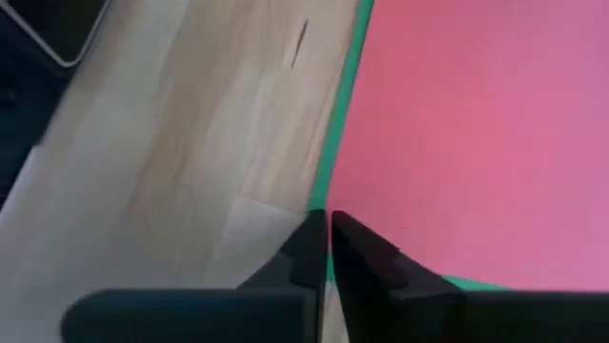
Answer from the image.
Work out how much the end effector should move sideways and vertically to point at the thin green strip seen at <324, 181>. [inches]

left: 0.1 inches and up: 0.6 inches

